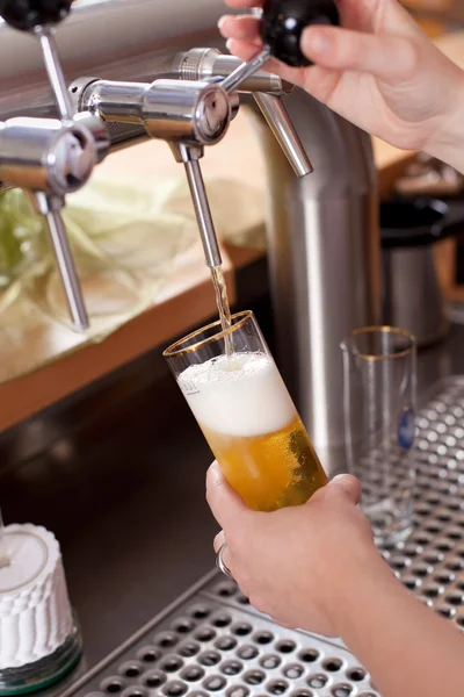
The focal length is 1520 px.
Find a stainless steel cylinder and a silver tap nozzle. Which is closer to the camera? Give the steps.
Stainless steel cylinder: pixel (321, 260), depth ≈ 136.9 cm
Silver tap nozzle: pixel (256, 87), depth ≈ 101.4 cm
Compare the depths: 101.4 < 136.9
Closer to the camera: silver tap nozzle
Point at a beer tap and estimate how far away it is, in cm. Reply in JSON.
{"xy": [171, 124], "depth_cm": 90.7}
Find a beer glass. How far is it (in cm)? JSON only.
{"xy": [381, 424], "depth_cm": 133.1}
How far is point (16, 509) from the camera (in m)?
1.353
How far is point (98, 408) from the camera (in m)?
1.520
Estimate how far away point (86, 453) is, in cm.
145.5
